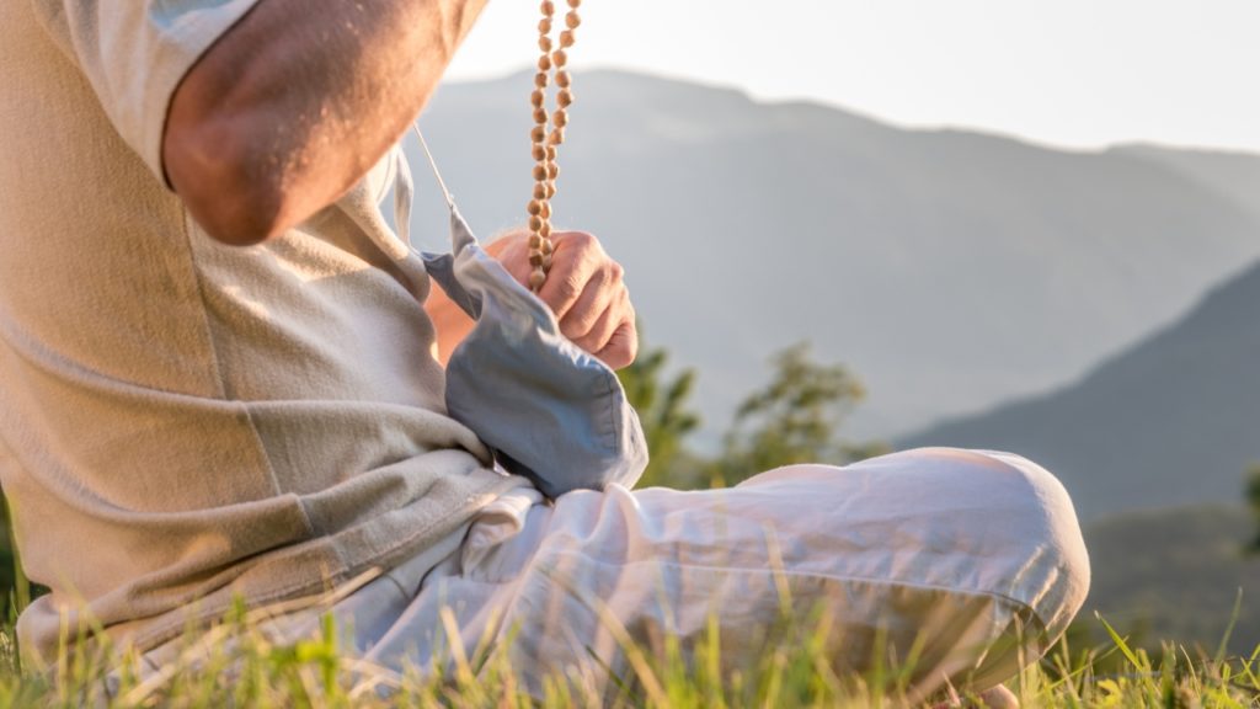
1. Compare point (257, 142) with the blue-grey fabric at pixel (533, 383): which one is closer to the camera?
point (257, 142)
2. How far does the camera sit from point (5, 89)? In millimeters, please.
1280 mm
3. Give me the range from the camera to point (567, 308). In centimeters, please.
149.7 cm
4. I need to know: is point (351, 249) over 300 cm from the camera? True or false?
false
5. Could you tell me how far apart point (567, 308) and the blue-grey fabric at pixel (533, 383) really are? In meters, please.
0.070 m
